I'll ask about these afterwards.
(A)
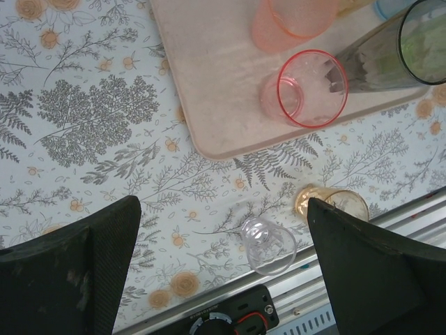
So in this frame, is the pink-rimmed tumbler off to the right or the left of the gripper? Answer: Right.
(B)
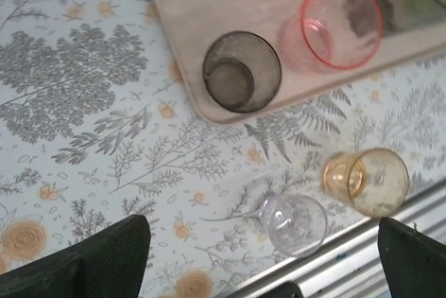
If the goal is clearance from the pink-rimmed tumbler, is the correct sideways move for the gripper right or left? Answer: Left.
